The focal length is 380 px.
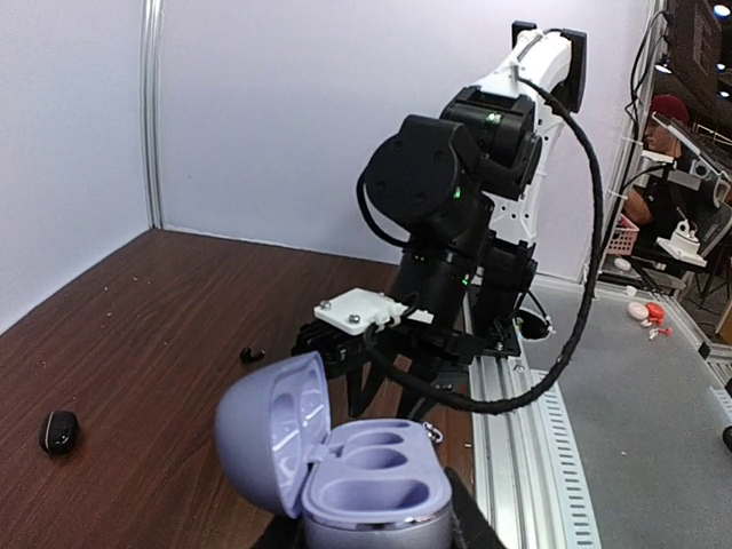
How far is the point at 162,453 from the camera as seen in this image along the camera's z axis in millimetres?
323

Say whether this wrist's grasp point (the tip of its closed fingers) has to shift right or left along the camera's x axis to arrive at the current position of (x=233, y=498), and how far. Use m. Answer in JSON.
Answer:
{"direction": "left", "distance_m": 0.130}

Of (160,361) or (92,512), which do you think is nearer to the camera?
(92,512)

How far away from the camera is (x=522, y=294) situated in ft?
1.80

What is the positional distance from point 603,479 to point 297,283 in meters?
0.54

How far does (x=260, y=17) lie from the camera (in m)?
0.61

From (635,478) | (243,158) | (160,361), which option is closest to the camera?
(635,478)

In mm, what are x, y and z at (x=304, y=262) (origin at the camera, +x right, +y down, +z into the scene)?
(-135, -45, 720)

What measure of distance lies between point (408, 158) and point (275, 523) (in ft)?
0.62

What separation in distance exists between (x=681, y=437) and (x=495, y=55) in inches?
27.23

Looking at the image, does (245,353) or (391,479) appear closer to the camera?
(391,479)

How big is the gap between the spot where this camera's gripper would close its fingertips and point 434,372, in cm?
16.5

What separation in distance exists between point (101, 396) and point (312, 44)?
680mm

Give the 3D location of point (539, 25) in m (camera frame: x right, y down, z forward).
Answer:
(0.299, -0.477, 0.551)

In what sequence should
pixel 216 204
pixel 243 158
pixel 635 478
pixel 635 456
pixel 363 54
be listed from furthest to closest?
pixel 216 204 → pixel 243 158 → pixel 363 54 → pixel 635 456 → pixel 635 478

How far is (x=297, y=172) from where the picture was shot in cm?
75.3

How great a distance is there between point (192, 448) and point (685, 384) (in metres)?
0.72

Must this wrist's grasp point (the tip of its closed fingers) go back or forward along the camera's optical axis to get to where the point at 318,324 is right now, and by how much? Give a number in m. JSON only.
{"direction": "forward", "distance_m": 0.128}

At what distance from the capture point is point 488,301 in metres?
0.57

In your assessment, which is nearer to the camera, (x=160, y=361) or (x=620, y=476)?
(x=620, y=476)

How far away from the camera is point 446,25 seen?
58.2cm

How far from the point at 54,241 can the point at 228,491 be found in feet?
1.89

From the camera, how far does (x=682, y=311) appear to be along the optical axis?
716mm

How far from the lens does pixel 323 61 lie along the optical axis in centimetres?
64.2

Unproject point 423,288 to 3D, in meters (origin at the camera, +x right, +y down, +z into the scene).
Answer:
(0.033, 0.002, 0.268)

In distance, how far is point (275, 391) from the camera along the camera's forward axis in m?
0.07

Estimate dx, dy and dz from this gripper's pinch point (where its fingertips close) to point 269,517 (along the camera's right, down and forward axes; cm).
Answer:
(-9.5, 15.0, 19.4)
